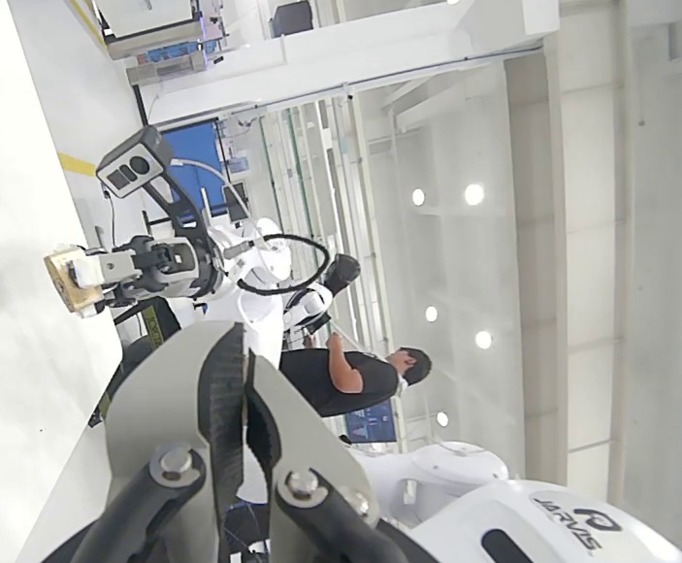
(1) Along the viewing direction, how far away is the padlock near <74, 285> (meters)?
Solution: 0.321 m
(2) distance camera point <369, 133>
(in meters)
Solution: 6.000 m
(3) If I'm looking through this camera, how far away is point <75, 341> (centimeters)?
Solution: 57.6 cm
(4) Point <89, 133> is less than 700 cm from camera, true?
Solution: yes
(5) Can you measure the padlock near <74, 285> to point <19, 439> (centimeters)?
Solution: 18.2 cm
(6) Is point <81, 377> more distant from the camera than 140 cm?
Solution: no
